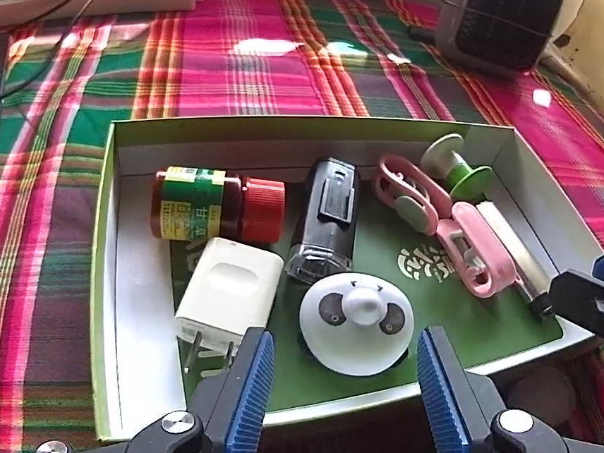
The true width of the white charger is 32 mm.
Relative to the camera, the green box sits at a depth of 172 mm.
